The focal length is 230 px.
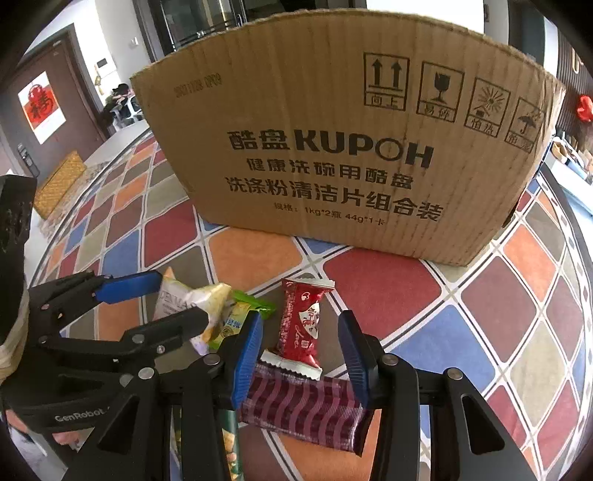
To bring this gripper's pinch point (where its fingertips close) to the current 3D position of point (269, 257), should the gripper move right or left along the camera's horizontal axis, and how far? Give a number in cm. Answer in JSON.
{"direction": "left", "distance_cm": 2.4}

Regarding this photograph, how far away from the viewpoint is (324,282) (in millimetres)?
150

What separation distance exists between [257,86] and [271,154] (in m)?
0.040

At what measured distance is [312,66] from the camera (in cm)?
6.5

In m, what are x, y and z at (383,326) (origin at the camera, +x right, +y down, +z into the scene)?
(0.053, 0.045, 0.133)

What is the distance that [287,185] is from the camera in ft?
0.426

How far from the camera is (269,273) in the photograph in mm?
166

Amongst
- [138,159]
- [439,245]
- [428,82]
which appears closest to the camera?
[428,82]

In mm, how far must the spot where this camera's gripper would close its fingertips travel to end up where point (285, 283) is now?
28

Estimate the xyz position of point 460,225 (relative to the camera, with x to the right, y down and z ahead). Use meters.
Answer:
(0.093, -0.017, 0.108)

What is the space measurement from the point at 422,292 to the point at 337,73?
0.140 m

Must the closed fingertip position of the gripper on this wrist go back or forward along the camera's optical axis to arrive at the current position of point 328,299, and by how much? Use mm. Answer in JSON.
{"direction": "forward", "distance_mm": 20}

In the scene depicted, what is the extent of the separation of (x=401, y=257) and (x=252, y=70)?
0.496ft

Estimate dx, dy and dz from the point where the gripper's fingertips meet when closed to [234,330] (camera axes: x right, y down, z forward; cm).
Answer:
(-4.1, 1.0, 0.2)

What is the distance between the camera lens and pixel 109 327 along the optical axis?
0.154m

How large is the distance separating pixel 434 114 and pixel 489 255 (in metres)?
0.146

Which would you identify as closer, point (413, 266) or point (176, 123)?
point (176, 123)

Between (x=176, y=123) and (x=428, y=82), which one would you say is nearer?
(x=428, y=82)

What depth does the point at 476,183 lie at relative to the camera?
0.268ft

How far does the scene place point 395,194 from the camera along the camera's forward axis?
0.109 metres

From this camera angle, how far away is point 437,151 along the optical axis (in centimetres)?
7.9

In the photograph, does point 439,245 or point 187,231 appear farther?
point 187,231

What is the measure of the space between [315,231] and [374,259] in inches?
1.86

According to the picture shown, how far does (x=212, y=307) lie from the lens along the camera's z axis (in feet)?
0.437

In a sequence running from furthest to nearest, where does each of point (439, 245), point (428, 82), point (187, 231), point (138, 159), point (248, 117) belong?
point (138, 159) > point (187, 231) > point (439, 245) > point (248, 117) > point (428, 82)

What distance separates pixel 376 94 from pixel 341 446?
0.553ft

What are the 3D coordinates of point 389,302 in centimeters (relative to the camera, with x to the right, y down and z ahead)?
(5.9, 3.2, 14.1)
